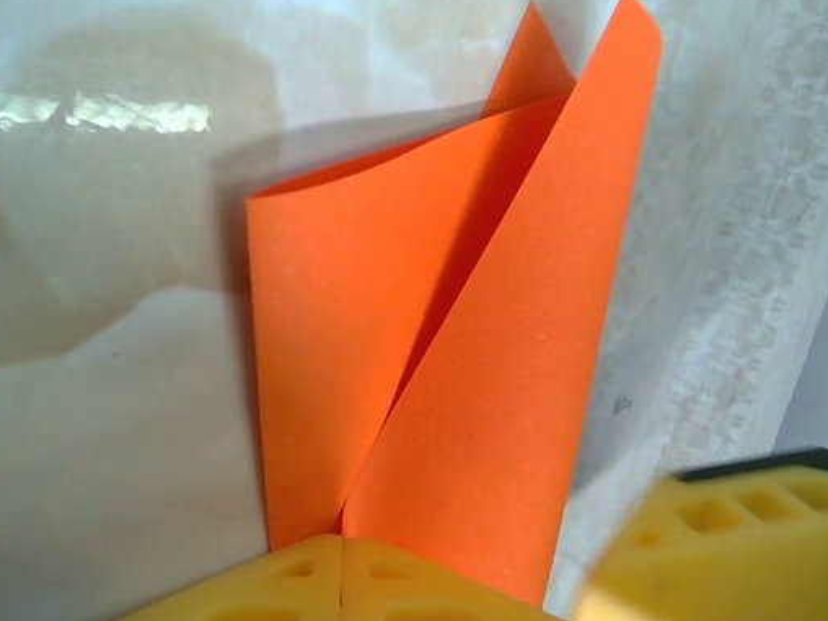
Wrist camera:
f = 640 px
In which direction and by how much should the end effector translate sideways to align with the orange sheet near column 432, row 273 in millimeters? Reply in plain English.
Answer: Close to 12mm to the right.
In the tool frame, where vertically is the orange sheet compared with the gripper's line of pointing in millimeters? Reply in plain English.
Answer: Approximately 41mm up.
